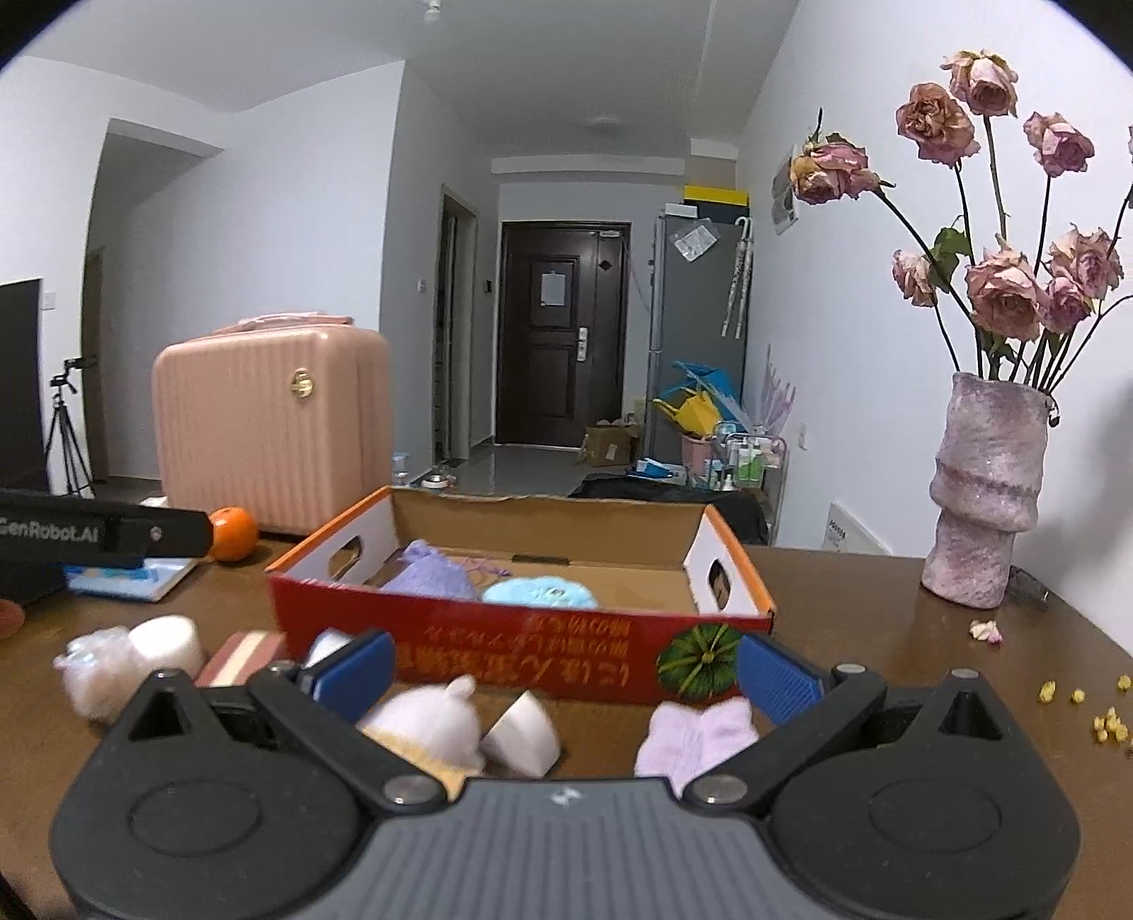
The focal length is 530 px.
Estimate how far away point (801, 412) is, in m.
1.76
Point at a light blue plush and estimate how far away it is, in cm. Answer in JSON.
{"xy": [552, 589], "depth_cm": 38.2}
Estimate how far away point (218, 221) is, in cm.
243.4
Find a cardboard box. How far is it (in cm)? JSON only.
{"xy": [674, 582], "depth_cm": 49.6}
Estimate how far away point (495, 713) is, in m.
0.30
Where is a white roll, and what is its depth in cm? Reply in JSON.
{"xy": [163, 640], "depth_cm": 27.3}
